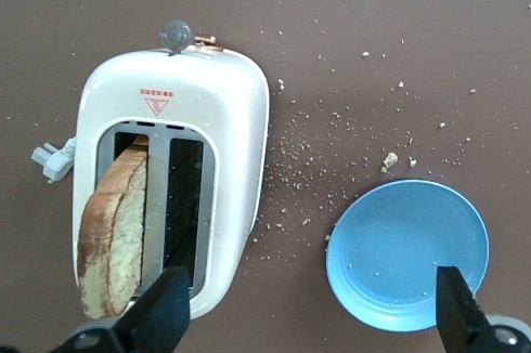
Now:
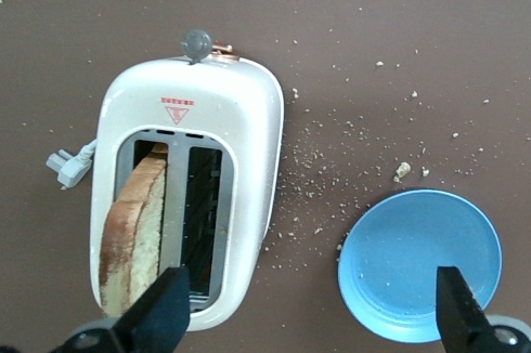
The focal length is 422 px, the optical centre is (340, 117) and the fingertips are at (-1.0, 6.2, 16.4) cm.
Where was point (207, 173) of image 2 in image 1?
[192, 165]
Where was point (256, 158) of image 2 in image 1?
[238, 149]
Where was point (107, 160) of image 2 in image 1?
[87, 152]
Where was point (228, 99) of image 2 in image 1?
[207, 90]
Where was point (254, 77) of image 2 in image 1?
[236, 68]
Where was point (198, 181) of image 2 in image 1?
[182, 172]
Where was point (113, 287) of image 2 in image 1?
[91, 278]
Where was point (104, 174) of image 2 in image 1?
[85, 167]
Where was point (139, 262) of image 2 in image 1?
[120, 253]
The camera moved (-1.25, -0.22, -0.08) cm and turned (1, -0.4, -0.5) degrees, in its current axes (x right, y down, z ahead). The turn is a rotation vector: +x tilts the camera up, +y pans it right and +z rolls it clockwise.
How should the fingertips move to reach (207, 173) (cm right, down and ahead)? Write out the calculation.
Match in image 1: (192, 165)
Lens distortion: small, but there's too little parallax to triangulate reliably
Depth by eye ~ 38.2 cm
Right of the camera = (x - centre x) * depth / focal length = (207 - 340) * 38.2 / 422 = -12.0 cm
Down from the camera = (y - centre y) * depth / focal length = (173 - 117) * 38.2 / 422 = 5.1 cm
Offset = (right, down, depth) - fingertips = (-12.0, 5.1, 38.2) - (-1.0, 6.2, 16.4) = (-11.0, -1.1, 21.8) cm
Is that point where the fingertips would close? no
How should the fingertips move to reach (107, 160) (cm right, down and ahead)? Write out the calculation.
Match in image 1: (87, 152)
Lens distortion: small, but there's too little parallax to triangulate reliably
Depth by eye ~ 31.5 cm
Right of the camera ~ -17.6 cm
Down from the camera ~ 3.3 cm
Offset = (right, down, depth) - fingertips = (-17.6, 3.3, 31.5) - (-1.0, 6.2, 16.4) = (-16.6, -2.9, 15.1) cm
Is that point where the fingertips would close? no
